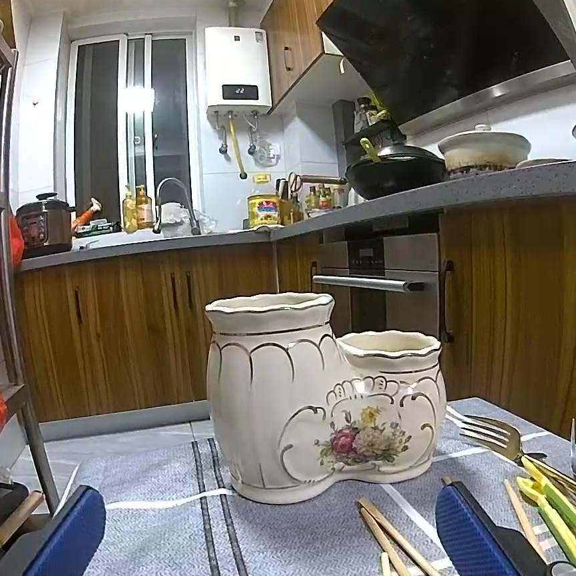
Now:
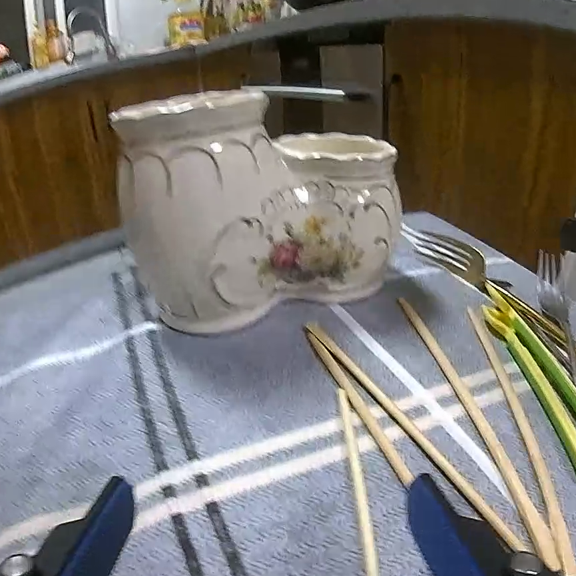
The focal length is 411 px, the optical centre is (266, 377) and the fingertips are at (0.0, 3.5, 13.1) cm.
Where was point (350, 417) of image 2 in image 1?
[390, 575]
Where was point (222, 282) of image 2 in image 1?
[289, 460]
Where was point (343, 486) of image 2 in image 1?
out of view
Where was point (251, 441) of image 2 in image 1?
out of view
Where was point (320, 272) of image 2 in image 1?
[374, 455]
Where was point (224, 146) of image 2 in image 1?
[297, 344]
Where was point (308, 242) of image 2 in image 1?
[364, 428]
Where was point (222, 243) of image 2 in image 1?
[291, 426]
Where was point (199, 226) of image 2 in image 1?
[273, 410]
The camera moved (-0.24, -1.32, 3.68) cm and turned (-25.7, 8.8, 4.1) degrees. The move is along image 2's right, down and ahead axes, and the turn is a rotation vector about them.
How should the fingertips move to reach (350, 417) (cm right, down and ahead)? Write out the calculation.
Match in image 1: (390, 575)
Lens distortion: too large to triangulate
Depth by eye ≈ 18.7 cm
Right of the camera = (x - centre x) × depth / focal length = (350 - 266) × 18.7 / 411 = 3.8 cm
Down from the camera = (y - centre y) × depth / focal length = (417 - 377) × 18.7 / 411 = 1.8 cm
Offset = (right, down, depth) - fingertips = (3.8, 1.8, 18.7) - (0.0, 3.5, 13.1) = (3.8, -1.7, 5.6) cm
Would closing now pinch that exact spot? no
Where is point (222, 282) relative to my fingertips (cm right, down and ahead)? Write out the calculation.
Match in image 1: (289, 460)
Lens distortion: too large to triangulate
Depth by eye ≈ 21.2 cm
Right of the camera = (x - centre x) × depth / focal length = (222 - 266) × 21.2 / 411 = -2.3 cm
Down from the camera = (y - centre y) × depth / focal length = (282 - 377) × 21.2 / 411 = -4.9 cm
Offset = (right, down, depth) - fingertips = (-2.3, -4.9, 21.2) - (0.0, 3.5, 13.1) = (-2.3, -8.4, 8.1) cm
Would closing now pinch that exact spot? no
